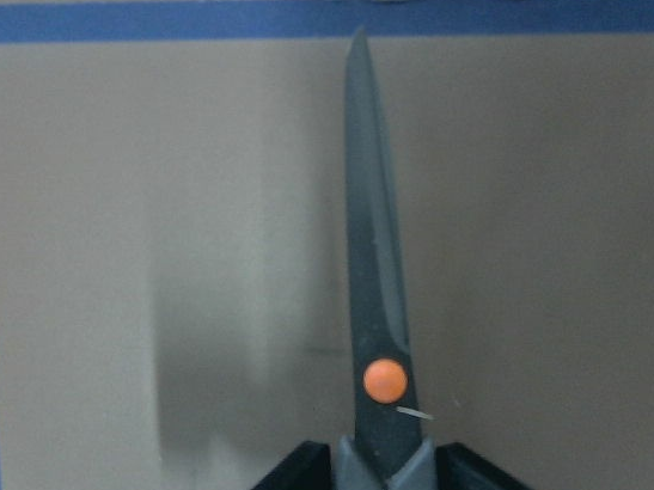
**Report the horizontal and vertical correction that brings the gripper in line with the blade @ [389, 438]. In cm, please.**
Move 0.0 centimetres right and 1.9 centimetres up.

**Please find the distance between the orange pivot @ [384, 375] and the gripper's fingertips. In cm, please.**
4.3 centimetres.

